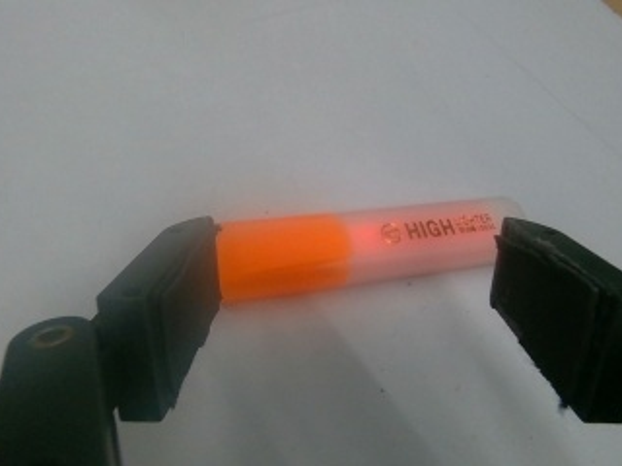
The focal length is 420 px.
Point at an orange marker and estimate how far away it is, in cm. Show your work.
Pixel: (306, 253)
Endpoints: (367, 211), (374, 281)
Size in the image = sqrt((374 - 367)^2 + (281 - 211)^2) = 70 px
Actual size ≈ 2.3 cm
Distance from the camera = focal length * actual size / size in the image = 420 * 2.3 / 70 = 13.8 cm
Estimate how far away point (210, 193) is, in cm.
14.6
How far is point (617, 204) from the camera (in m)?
0.20
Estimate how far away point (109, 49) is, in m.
0.16
